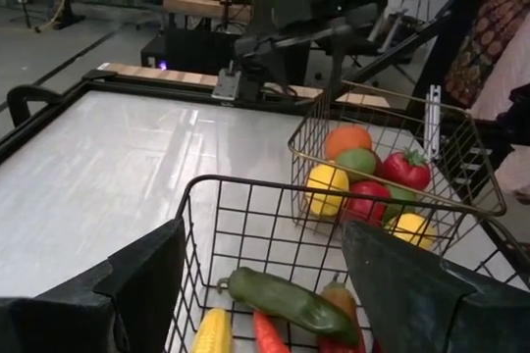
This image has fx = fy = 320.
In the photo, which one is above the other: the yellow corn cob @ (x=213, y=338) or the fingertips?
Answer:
The fingertips appear above the yellow corn cob @ (x=213, y=338) in the photo.
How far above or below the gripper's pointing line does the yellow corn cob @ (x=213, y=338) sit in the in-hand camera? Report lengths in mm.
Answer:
Should be 152 mm down.
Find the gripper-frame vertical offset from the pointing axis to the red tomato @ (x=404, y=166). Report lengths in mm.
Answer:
Shift 87 mm down.
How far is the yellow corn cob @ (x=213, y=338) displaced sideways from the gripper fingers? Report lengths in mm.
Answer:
Approximately 28 mm to the left.
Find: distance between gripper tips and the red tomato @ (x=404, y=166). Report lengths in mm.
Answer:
That's about 440 mm.
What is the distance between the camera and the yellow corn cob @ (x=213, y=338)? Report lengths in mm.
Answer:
255 mm or so.
